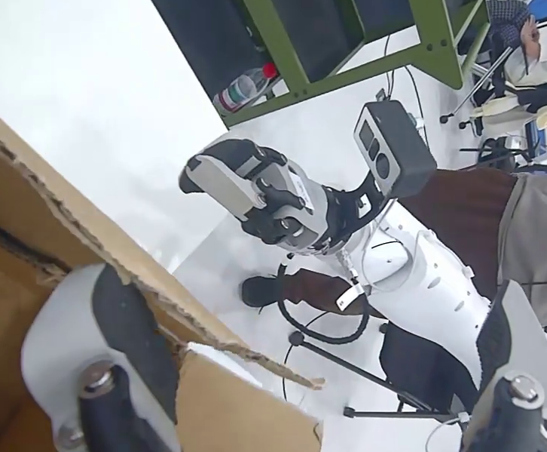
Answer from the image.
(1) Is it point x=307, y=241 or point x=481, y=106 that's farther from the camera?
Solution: The more distant is point x=481, y=106.
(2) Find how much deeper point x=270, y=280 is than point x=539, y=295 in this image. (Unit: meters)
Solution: 0.65 m behind.
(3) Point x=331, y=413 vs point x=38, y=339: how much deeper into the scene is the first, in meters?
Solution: by 1.48 m
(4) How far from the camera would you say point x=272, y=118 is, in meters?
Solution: It's 1.45 m away.
